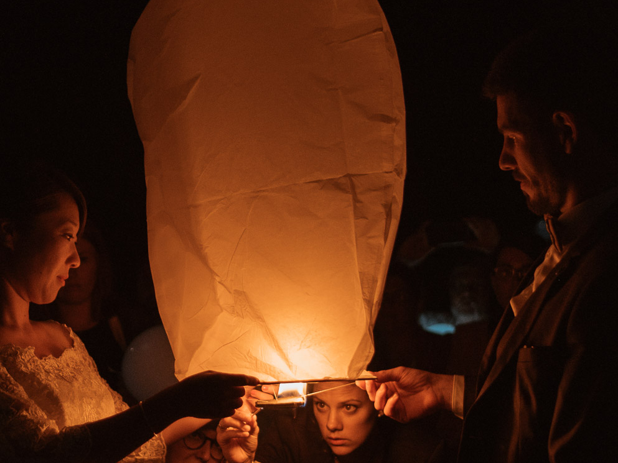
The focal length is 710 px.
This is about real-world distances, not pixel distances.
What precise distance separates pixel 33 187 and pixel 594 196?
3.87 feet

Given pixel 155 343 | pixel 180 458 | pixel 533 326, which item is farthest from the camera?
pixel 155 343

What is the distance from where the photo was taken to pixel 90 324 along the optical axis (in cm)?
280

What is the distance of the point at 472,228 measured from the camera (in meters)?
4.58

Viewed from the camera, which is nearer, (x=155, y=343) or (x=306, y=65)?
(x=306, y=65)

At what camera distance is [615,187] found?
143 centimetres

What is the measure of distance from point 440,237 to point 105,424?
140 inches

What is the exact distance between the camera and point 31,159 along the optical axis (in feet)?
5.32

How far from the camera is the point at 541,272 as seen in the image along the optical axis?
1.53 m

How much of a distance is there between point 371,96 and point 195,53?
15.1 inches

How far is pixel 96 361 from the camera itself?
9.46ft

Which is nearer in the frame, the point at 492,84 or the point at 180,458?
the point at 492,84

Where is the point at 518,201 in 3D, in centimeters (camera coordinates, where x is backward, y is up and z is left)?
(-479, 18, -133)

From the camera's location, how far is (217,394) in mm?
1310

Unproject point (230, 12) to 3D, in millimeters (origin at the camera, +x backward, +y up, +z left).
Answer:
(-1518, 461, 169)

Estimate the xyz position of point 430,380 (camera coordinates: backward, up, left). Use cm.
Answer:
(-182, -38, -30)

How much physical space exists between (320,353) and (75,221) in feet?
2.19

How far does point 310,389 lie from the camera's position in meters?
1.69

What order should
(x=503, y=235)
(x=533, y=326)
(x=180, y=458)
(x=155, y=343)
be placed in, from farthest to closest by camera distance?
1. (x=503, y=235)
2. (x=155, y=343)
3. (x=180, y=458)
4. (x=533, y=326)

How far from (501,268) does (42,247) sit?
2328 millimetres

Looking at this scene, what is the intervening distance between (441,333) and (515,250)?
0.54 meters

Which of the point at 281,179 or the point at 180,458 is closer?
the point at 281,179

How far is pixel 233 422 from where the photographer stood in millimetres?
1756
